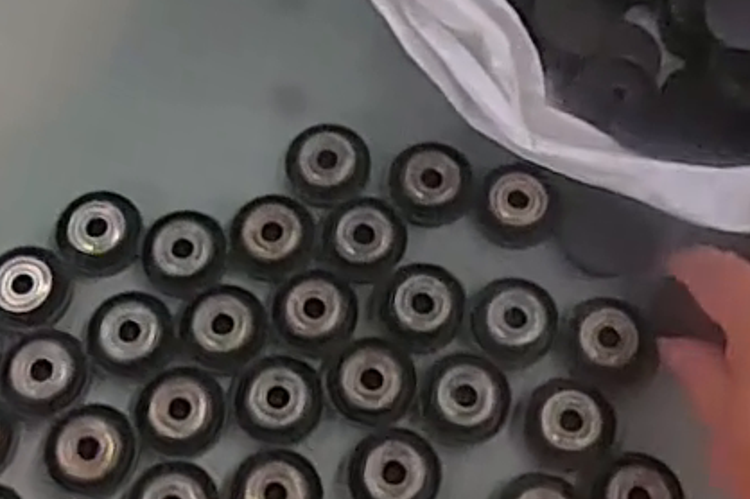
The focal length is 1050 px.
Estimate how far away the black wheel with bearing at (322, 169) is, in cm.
40.4
